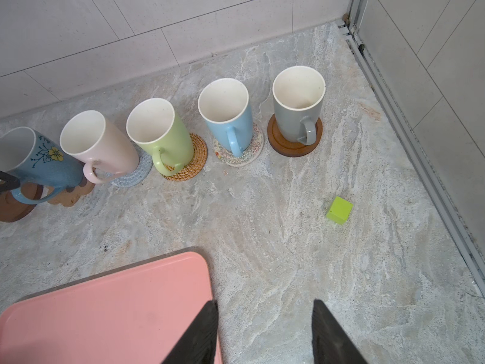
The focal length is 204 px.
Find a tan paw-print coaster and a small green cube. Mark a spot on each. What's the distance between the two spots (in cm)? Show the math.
Tan paw-print coaster: pixel (71, 195), depth ≈ 43.7 cm
Small green cube: pixel (339, 211), depth ≈ 33.0 cm
Gap in the image plane ≈ 53.4 cm
Depth gap = 43.7 - 33.0 = 10.7 cm
Straight-line distance = √(gap in the image plane² + depth gap²) = √(53.4² + 10.7²) = 54.5 cm
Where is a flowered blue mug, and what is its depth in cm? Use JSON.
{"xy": [42, 170], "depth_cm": 36.7}
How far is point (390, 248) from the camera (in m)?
0.333
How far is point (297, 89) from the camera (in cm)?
35.6
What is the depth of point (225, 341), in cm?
31.7
